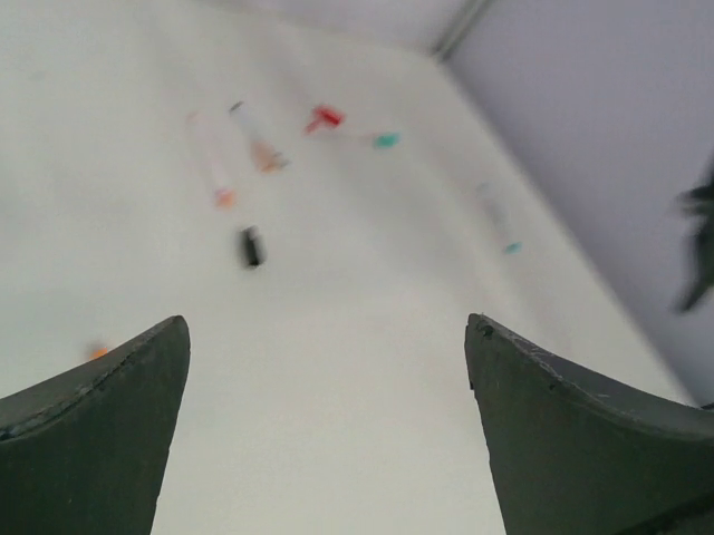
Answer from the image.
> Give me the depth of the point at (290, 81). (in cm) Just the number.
58.1
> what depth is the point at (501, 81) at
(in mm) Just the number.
842
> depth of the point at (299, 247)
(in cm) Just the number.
43.1
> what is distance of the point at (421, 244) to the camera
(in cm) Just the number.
53.0
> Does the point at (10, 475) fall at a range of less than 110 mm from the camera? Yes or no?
Yes.
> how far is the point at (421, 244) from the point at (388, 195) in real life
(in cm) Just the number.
7.0
